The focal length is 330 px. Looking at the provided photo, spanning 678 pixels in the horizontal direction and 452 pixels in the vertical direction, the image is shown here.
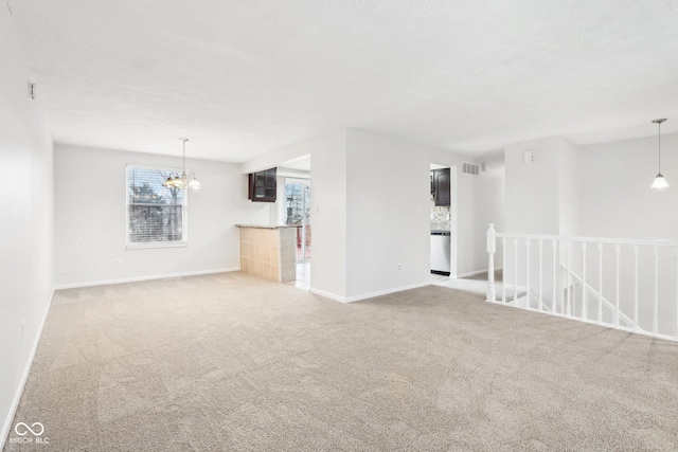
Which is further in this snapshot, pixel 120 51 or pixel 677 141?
pixel 677 141

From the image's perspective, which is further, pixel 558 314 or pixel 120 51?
pixel 558 314

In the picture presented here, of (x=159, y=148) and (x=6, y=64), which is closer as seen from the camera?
(x=6, y=64)

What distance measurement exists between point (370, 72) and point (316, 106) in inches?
40.6

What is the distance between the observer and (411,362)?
274 cm

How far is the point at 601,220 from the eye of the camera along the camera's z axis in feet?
18.6

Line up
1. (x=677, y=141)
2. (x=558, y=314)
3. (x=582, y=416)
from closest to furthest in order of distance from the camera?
(x=582, y=416) < (x=558, y=314) < (x=677, y=141)

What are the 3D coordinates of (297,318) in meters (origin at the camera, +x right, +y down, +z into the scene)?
(-0.50, 1.11, 3.98)

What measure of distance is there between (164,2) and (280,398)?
8.44ft

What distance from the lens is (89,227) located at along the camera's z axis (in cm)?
587

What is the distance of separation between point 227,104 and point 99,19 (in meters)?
1.60

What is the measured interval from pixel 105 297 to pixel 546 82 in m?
6.29

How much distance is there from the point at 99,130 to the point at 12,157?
9.91ft

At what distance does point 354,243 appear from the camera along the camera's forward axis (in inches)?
188

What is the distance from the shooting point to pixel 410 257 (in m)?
5.59

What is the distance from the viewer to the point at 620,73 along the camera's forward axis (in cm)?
291

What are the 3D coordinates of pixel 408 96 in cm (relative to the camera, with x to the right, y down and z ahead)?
(74, -137, 351)

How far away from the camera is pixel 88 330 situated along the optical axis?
3.57m

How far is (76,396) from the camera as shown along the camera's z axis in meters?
2.24

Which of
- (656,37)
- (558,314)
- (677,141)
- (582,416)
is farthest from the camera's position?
(677,141)

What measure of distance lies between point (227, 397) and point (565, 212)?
5.50 meters

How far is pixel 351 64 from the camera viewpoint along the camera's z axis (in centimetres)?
275

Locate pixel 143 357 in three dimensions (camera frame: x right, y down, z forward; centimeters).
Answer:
(-170, 115, 288)
